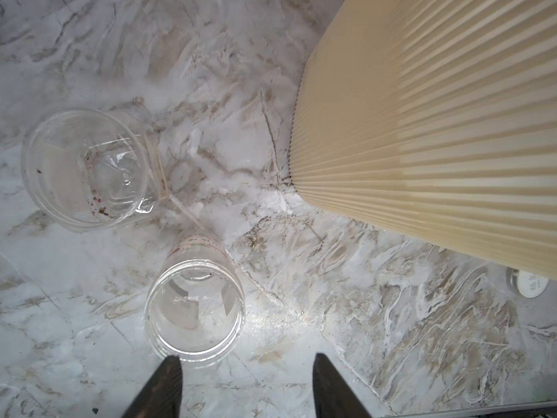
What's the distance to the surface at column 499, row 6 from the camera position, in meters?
0.094

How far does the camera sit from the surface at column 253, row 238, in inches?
12.8

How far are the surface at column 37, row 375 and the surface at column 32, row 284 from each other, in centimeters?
10.0

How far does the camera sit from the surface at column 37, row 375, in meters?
0.260

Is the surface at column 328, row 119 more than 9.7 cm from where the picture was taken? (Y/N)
Y

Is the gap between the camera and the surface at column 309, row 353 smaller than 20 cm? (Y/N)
N

